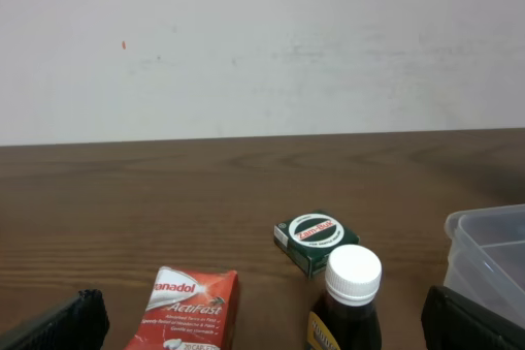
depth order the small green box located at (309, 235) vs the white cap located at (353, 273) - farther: The small green box.
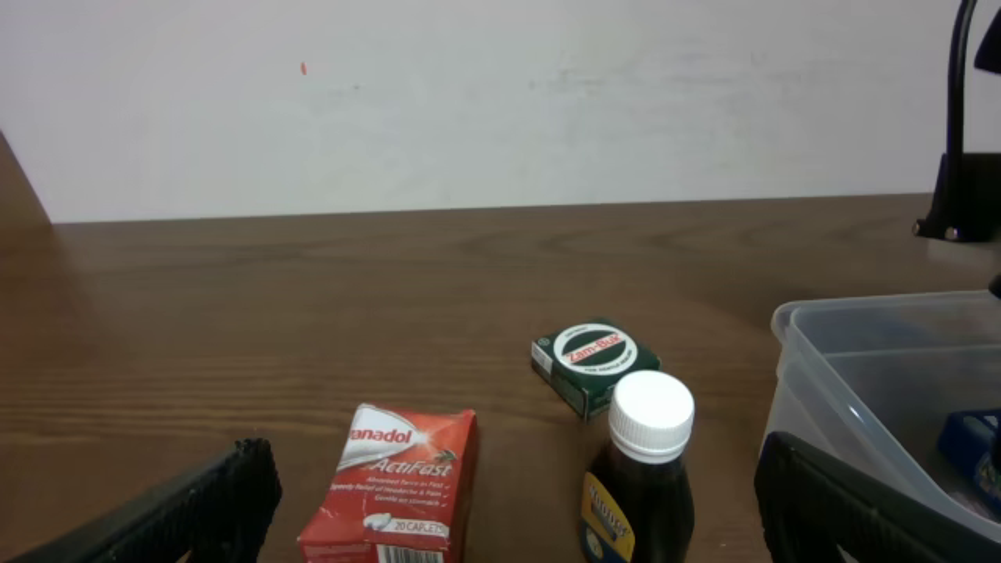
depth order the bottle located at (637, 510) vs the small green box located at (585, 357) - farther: The small green box.
